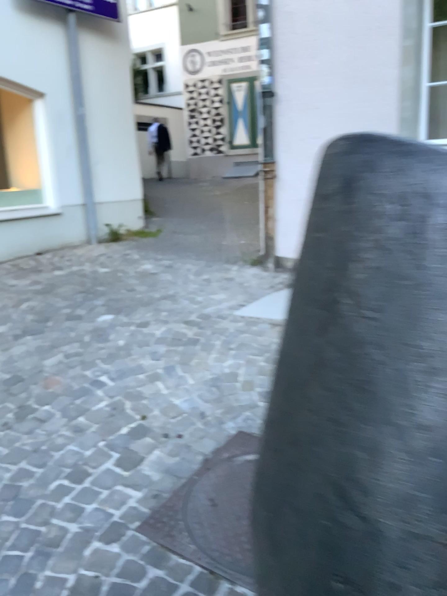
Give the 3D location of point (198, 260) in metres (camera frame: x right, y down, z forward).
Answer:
(-0.23, -0.29, 4.66)

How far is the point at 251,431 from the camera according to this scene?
216 centimetres

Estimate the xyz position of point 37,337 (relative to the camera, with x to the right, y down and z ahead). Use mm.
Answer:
(-1110, 276, 2994)

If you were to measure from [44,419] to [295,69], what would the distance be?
10.5 ft

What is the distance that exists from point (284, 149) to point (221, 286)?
132cm

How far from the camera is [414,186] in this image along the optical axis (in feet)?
1.98

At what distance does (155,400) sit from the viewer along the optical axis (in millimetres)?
2328

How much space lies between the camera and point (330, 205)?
2.23ft

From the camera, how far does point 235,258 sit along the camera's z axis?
467 cm

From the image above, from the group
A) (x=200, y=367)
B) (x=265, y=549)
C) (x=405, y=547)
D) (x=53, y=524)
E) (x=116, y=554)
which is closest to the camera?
(x=405, y=547)

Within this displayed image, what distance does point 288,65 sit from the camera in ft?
13.1

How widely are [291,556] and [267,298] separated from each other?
279 centimetres

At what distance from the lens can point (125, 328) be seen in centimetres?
308

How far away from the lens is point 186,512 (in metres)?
1.68

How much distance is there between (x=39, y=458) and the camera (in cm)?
194

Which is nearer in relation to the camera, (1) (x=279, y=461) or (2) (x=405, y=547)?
(2) (x=405, y=547)

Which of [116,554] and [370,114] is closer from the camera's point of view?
[116,554]

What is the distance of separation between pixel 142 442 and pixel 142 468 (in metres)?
0.16

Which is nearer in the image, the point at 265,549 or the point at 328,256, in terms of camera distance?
the point at 328,256

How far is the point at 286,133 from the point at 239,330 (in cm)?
199

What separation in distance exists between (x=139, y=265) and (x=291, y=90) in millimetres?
1969

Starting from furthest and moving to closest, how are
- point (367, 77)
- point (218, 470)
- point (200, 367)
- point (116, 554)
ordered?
point (367, 77) > point (200, 367) > point (218, 470) > point (116, 554)

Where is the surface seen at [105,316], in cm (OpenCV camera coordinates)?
(-77, 16, 326)
